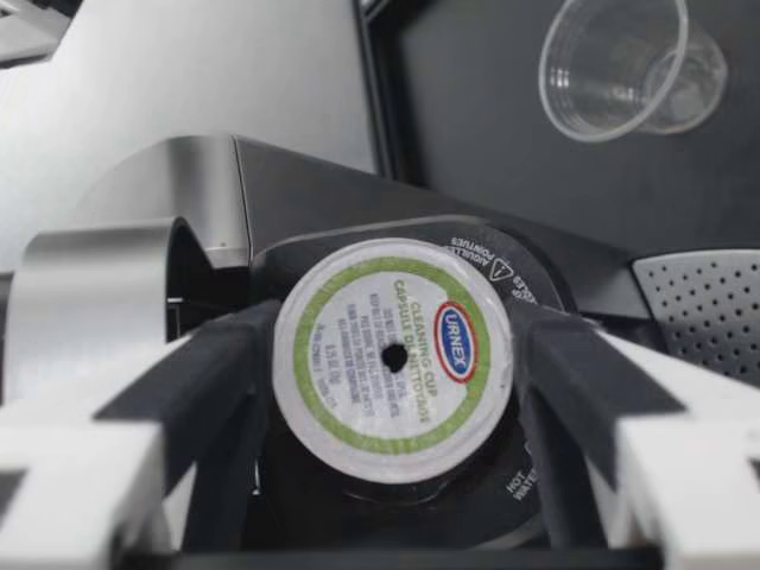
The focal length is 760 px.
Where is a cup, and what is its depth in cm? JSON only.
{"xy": [626, 65], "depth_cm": 42.5}
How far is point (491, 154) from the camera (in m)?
0.53
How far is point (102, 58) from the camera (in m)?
0.74
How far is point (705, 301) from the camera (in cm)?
36.6
